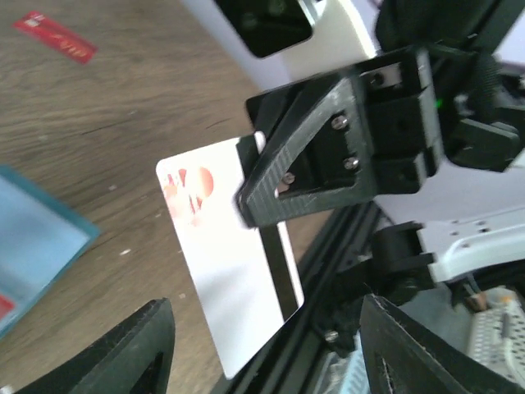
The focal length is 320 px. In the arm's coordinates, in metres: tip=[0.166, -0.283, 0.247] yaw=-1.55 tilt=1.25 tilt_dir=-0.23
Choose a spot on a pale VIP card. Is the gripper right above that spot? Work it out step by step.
Pale VIP card: pixel (243, 268)
Going straight down, the gripper lands at: (214, 346)
Error right in the picture ≈ 0.004 m
Error up in the picture ≈ 0.028 m
Picture right, in the arm's axes = (cos(yaw), sin(yaw)) = (cos(-1.55), sin(-1.55)) = (0.021, -1.000)
Picture up, in the arm's axes = (-sin(yaw), cos(yaw)) = (1.000, 0.021)
Move = error right × picture right + error up × picture up = 0.004 × (0.021, -1.000) + 0.028 × (1.000, 0.021) = (0.028, -0.003) m
Goal = tip + move = (0.166, -0.283) + (0.028, -0.003) = (0.194, -0.286) m
Distance to move = √(0.028² + (-0.003)²) = 0.028 m
Lined up (within 0.02 m)? 0.028 ≥ 0.02, so no
